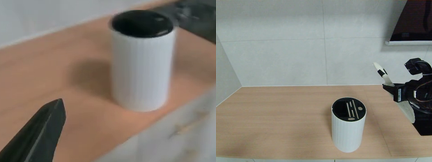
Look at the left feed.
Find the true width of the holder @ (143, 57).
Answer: I'd say 13.4 centimetres.
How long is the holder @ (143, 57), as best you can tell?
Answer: It comes to about 24.0 centimetres.
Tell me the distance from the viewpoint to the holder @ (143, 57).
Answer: Looks like 46.6 centimetres.
